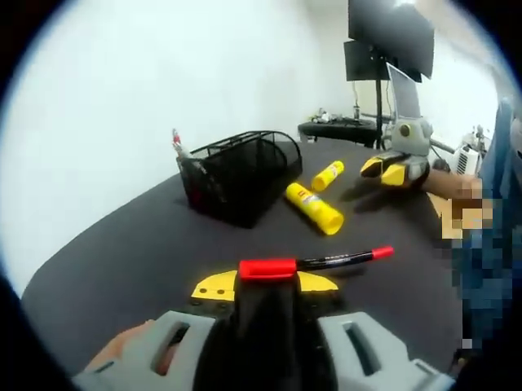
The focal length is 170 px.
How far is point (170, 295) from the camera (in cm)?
14.6
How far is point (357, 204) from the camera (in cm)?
26.1
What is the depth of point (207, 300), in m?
0.07
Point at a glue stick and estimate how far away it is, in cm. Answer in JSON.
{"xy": [325, 216], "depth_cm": 21.0}
